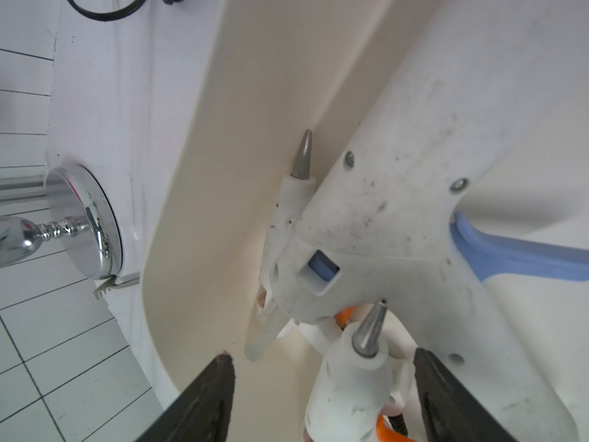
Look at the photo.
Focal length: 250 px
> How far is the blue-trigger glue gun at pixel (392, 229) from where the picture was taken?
7.2 cm
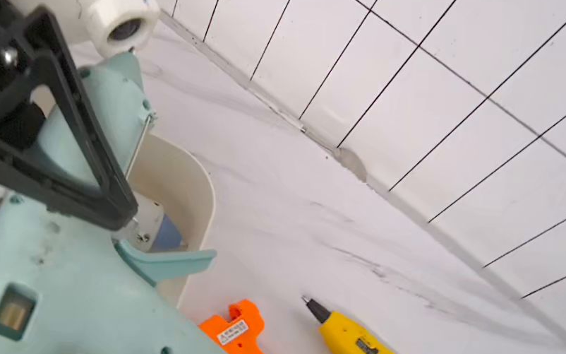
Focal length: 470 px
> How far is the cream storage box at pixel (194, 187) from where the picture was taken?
40.2 cm
